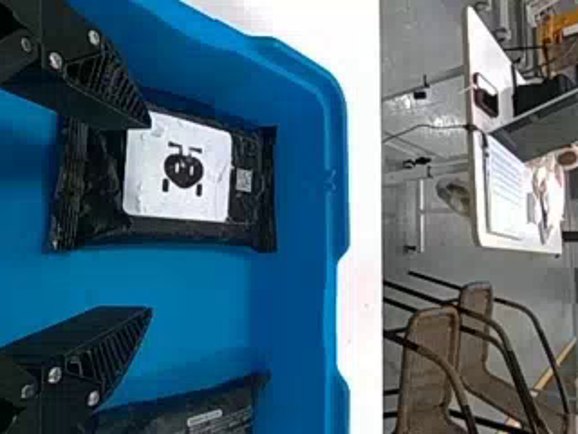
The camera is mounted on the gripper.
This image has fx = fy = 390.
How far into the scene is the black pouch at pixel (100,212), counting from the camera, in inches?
About 7.6 in from the camera.
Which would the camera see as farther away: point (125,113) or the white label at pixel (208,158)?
The white label at pixel (208,158) is the more distant one.
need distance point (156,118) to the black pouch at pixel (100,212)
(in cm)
Around 5.6 cm, point to point.
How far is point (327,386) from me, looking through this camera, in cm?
About 25.1 cm from the camera.
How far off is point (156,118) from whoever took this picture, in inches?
About 8.1 in.
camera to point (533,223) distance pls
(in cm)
Depth: 128.5 cm.
